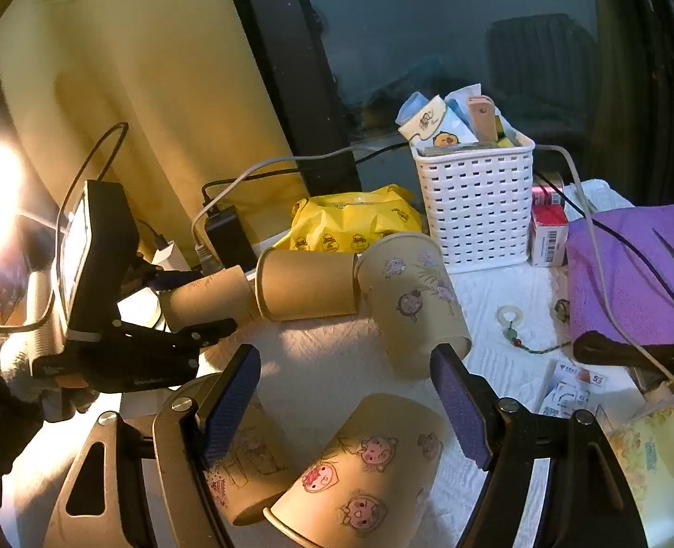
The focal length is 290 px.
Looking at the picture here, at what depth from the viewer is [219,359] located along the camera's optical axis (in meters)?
0.254

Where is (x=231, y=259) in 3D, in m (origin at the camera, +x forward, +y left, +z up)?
(0.299, 0.116, 0.015)

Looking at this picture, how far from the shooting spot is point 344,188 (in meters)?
0.338

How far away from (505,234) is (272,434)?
23.9 cm

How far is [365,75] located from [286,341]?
31.3cm

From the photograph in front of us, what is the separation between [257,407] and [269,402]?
1.94 inches

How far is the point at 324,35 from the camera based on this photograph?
0.245 m

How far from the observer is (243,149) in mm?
260

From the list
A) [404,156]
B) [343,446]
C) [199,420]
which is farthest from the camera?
[404,156]

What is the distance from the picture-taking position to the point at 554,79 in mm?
274

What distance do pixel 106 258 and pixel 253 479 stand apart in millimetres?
131

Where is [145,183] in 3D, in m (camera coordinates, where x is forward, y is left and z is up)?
(0.281, 0.237, 0.110)

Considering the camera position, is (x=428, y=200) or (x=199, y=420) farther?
(x=428, y=200)

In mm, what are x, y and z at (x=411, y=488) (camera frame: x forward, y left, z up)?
(93, -31, -92)

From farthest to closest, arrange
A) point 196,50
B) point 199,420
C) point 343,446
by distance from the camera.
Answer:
point 196,50, point 343,446, point 199,420

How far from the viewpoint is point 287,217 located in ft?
1.123

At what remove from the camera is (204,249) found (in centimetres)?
31.4

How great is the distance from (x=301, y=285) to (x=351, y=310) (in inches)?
1.84

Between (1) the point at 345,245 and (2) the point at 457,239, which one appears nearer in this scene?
(2) the point at 457,239

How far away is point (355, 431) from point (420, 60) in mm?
383

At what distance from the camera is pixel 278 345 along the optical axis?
9.89 inches

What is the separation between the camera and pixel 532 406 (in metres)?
0.138

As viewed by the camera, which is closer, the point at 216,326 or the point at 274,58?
the point at 216,326
